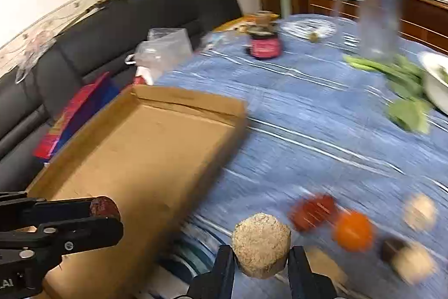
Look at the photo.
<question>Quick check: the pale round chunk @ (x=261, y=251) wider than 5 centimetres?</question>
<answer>No.</answer>
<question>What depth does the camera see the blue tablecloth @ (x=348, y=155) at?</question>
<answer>27.6 centimetres.</answer>
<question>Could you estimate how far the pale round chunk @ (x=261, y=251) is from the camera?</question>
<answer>11.5 centimetres.</answer>
